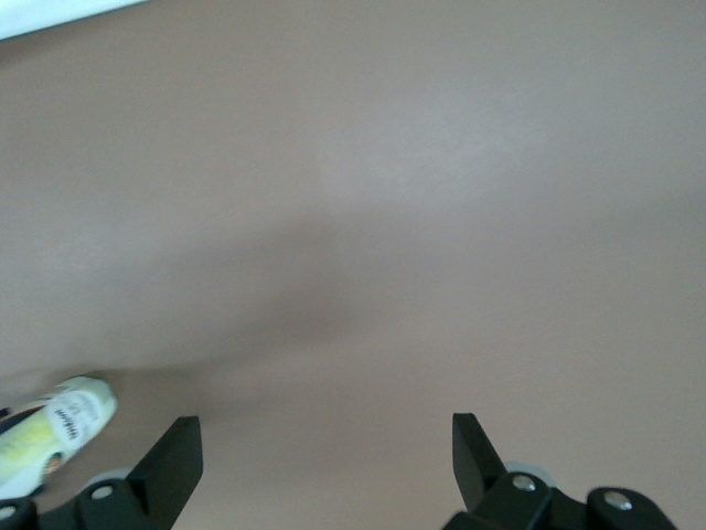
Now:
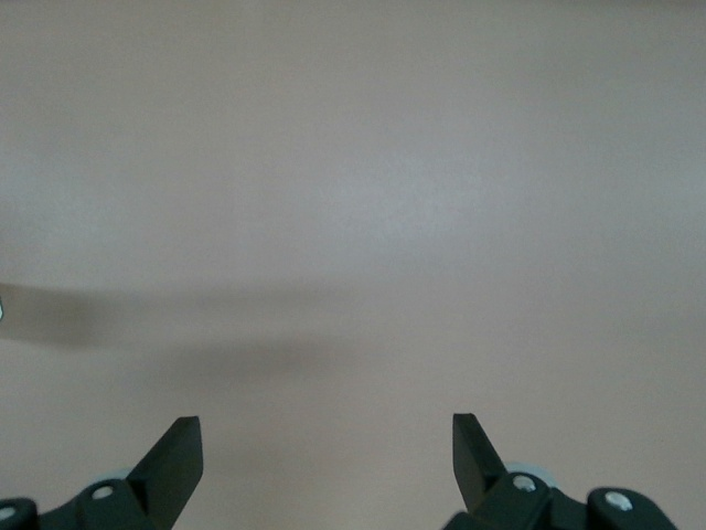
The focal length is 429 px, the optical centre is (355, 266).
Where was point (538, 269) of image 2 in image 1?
out of view
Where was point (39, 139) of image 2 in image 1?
[111, 212]
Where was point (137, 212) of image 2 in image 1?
[234, 269]
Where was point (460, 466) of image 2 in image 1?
on the gripper
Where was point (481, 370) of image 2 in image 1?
[666, 369]
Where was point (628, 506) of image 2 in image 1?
on the gripper
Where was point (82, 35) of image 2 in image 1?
[127, 81]
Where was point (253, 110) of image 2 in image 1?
[340, 122]
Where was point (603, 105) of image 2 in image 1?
out of view
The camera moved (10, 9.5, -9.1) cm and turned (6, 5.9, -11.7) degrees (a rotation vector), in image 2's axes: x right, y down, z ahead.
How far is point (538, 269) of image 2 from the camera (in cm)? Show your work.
Match in image 1: out of view, so can't triangulate
Depth by eye ≈ 60.2 cm
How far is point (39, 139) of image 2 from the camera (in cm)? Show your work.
Match in image 1: (111, 212)
Lens distortion: small
Corrected for the turn = (111, 212) rotated by (-6, -5.9, 11.7) degrees = (66, 200)
Disparity in y = 200 - 139 = 61 px
Pixels from centre = 200 - 266 = -66 px
Depth = (focal length * move down - pixels from centre * move ahead) / disparity = (429 * 9.5 - (-66) * (-9.1)) / 61 = (4075.5 - 600.6) / 61 = 3474.9 / 61 = 57.0 cm
